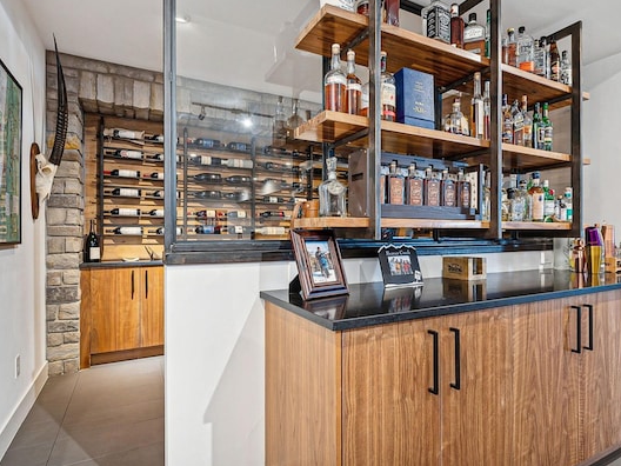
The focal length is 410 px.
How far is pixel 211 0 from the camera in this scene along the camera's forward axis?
2104 mm

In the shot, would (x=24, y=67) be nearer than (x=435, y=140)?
No

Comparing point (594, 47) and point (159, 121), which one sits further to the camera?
point (159, 121)

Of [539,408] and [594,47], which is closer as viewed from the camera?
[539,408]

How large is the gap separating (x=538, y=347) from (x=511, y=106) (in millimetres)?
1381

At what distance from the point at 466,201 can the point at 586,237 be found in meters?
1.01

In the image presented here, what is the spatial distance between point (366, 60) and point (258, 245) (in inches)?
39.9

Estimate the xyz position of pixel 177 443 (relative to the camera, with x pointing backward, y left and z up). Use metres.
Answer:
(-1.63, 0.52, -0.82)

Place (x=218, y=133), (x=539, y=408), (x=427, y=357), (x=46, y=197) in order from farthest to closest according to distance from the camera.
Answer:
1. (x=46, y=197)
2. (x=218, y=133)
3. (x=539, y=408)
4. (x=427, y=357)

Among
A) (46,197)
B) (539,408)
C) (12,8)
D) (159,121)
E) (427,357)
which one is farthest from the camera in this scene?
(159,121)

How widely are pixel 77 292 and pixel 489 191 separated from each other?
3.29m

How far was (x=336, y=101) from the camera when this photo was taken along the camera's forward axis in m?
1.61

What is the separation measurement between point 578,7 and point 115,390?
386cm

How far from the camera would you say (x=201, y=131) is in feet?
6.25

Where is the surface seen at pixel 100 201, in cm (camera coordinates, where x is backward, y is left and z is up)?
(-416, 207, 31)

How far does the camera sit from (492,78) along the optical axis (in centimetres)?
192

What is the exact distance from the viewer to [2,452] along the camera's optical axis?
219 centimetres

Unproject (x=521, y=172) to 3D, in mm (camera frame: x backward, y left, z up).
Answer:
(-2509, -1349, 387)

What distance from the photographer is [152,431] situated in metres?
2.41

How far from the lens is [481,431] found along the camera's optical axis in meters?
1.43

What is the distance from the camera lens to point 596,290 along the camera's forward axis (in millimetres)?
1739

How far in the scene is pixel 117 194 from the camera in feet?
13.5

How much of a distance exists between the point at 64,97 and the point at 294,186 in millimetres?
1999
